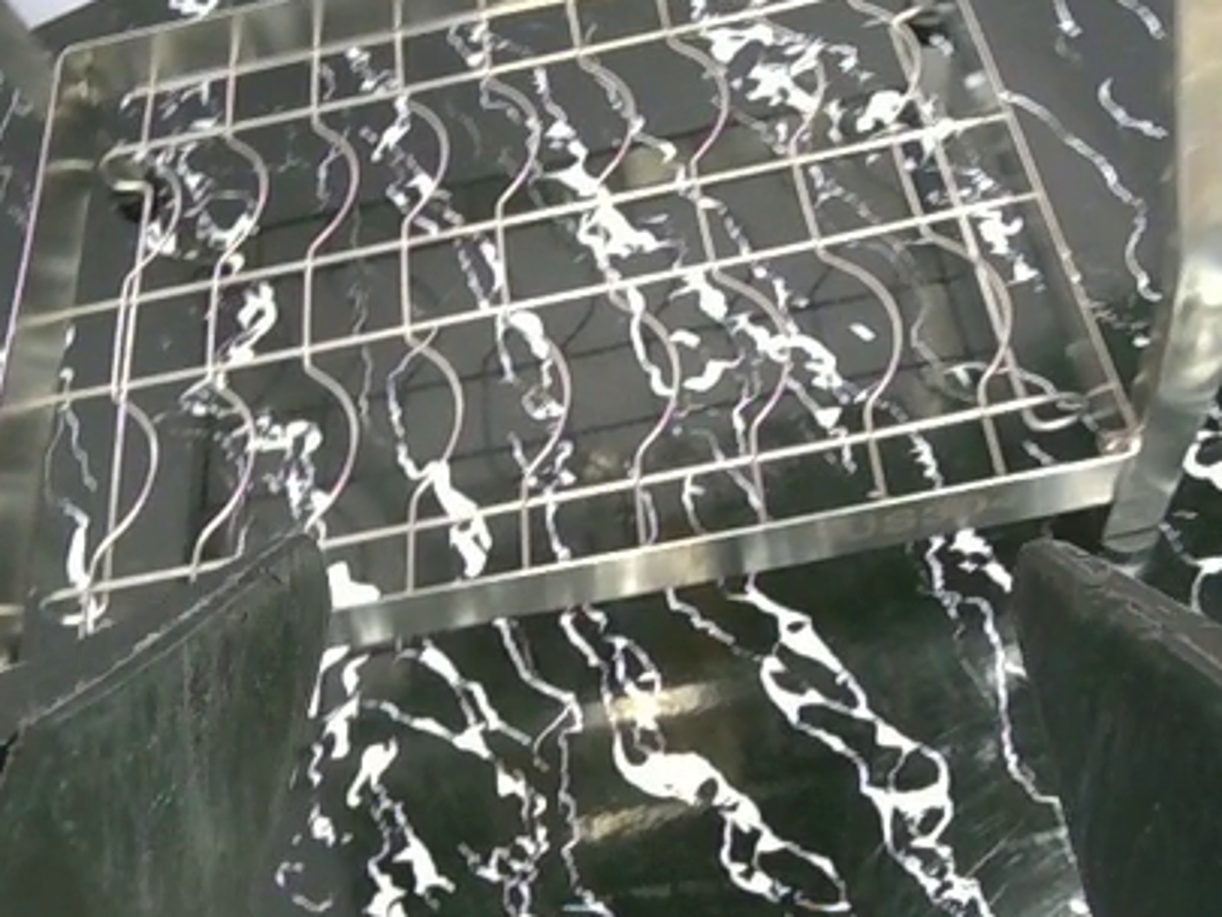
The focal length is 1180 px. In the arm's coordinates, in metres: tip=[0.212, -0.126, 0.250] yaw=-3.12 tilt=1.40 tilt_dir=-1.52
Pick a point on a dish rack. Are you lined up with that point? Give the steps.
Dish rack: pixel (620, 257)
Where the gripper would land, going straight down: (813, 888)
Error right in the image ≈ -0.071 m
Error up in the image ≈ 0.249 m
Image right, in the arm's axes = (cos(yaw), sin(yaw)) = (cos(-3.12), sin(-3.12)) = (-1.000, -0.022)
Image up, in the arm's axes = (-sin(yaw), cos(yaw)) = (0.022, -1.000)
Move = error right × image right + error up × image up = -0.071 × (-1.000, -0.022) + 0.249 × (0.022, -1.000) = (0.076, -0.247) m
New position = tip + move = (0.212, -0.126) + (0.076, -0.247) = (0.288, -0.373) m
Distance to move = √(0.076² + (-0.247)²) = 0.258 m
Lined up (within 0.02 m)? 0.258 ≥ 0.02, so no
